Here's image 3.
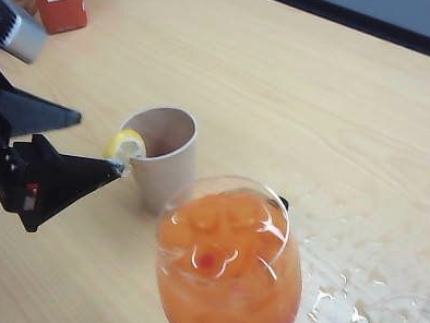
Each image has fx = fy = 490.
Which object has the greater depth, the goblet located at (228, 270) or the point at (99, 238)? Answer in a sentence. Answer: Between the goblet located at (228, 270) and the point at (99, 238), the greater distance from the camera belongs to the point at (99, 238).
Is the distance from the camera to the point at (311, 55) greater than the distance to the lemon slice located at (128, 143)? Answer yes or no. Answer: Yes
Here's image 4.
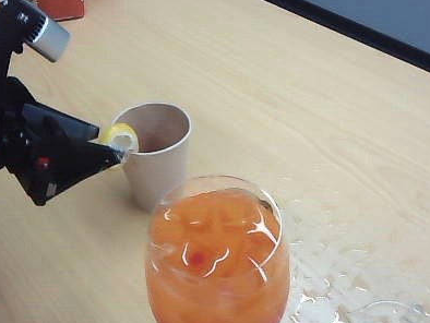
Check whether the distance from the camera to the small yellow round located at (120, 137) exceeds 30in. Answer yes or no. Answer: No
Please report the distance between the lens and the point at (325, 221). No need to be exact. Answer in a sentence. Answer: Looking through the camera, the point at (325, 221) is about 19in away.
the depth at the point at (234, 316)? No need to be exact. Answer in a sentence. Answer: The estimated depth of the point at (234, 316) from the camera is 9in.
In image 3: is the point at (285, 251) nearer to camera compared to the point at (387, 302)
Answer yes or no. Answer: Yes
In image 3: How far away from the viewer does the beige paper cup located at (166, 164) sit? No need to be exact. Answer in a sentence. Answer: The camera's distance to the beige paper cup located at (166, 164) comes out to 17in.
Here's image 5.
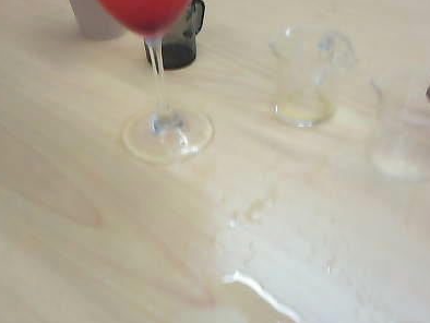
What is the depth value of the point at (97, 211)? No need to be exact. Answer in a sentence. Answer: Along the camera's viewing axis, the point at (97, 211) is 14in out.
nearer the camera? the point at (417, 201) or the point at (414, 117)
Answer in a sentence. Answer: Weighing the point at (417, 201) against the point at (414, 117) for camera distance, the nearer is the point at (417, 201).
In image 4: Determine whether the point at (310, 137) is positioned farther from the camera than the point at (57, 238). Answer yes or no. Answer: Yes
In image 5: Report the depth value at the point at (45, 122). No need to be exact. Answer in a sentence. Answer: The point at (45, 122) has a depth from the camera of 17in.
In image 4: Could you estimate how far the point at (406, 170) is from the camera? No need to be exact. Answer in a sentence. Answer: The point at (406, 170) has a depth from the camera of 21in.
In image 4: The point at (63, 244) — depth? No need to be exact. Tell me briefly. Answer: The scene depth at the point at (63, 244) is 19in.
